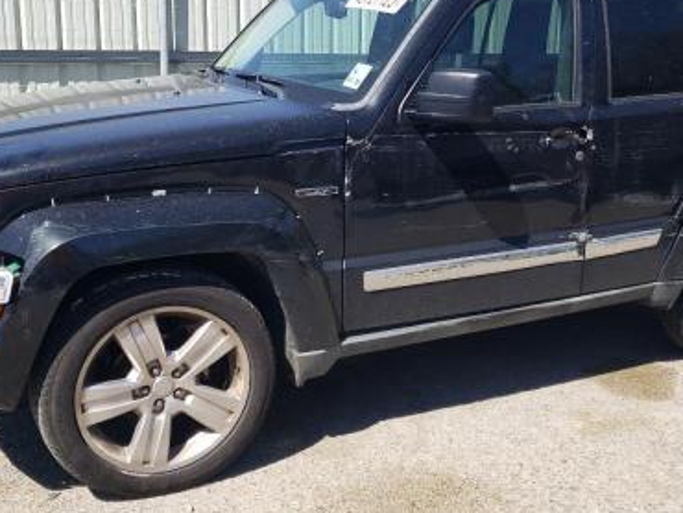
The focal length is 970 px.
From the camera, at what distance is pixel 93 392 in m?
3.55

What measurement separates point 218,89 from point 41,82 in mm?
5074

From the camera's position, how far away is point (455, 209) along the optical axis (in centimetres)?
404

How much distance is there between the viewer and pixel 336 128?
3764 millimetres

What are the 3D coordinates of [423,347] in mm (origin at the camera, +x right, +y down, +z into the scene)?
(450, 500, 5309)

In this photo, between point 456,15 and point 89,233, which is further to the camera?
point 456,15

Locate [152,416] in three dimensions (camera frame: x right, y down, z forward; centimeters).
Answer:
(-70, 59, 366)

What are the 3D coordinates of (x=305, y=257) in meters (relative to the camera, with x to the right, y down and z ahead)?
(-0.14, 0.00, 3.74)

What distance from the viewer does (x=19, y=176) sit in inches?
132

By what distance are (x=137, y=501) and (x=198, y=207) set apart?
1135mm

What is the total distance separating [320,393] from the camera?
4.69 meters

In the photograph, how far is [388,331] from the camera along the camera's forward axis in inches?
160

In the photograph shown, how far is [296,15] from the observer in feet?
15.7

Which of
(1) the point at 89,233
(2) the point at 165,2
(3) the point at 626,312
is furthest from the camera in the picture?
(2) the point at 165,2

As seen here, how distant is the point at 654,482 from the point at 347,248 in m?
1.55

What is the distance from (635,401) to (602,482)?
906mm

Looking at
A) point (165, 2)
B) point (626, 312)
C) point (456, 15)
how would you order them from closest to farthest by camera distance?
point (456, 15)
point (626, 312)
point (165, 2)

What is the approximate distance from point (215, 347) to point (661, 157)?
90.5 inches

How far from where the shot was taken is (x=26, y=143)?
3523 millimetres

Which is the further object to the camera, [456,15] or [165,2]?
[165,2]

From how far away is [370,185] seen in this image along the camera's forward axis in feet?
12.6

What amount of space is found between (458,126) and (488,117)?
0.55ft

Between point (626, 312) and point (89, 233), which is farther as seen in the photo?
point (626, 312)
